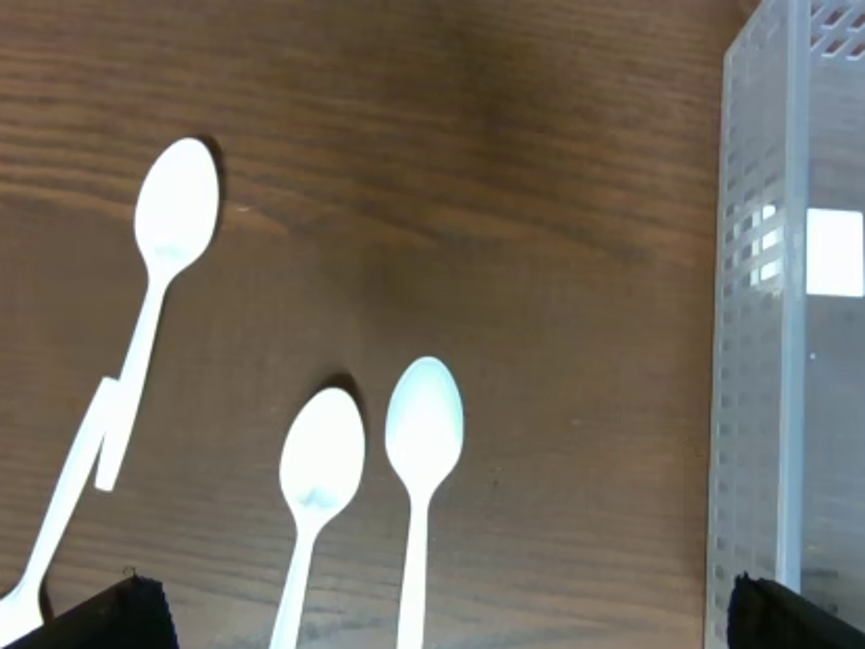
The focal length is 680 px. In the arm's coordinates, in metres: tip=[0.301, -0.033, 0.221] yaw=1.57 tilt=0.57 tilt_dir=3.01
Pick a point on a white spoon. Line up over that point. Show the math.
White spoon: at (180, 188)
Where the gripper would land: (397, 496)
Offset right in the image ≈ -0.106 m
Offset up in the image ≈ 0.144 m
Image right, in the arm's axes = (cos(yaw), sin(yaw)) = (cos(1.57), sin(1.57)) = (0.001, 1.000)
Image up, in the arm's axes = (-sin(yaw), cos(yaw)) = (-1.000, 0.001)
Move = offset right × image right + offset up × image up = -0.106 × (0.001, 1.000) + 0.144 × (-1.000, 0.001) = (-0.144, -0.106) m
Target = tip + move = (0.301, -0.033) + (-0.144, -0.106) = (0.157, -0.139) m
Length of the move = √((-0.144)² + (-0.106)²) = 0.179 m
Already lined up (within 0.02 m)? 0.179 ≥ 0.02, so no
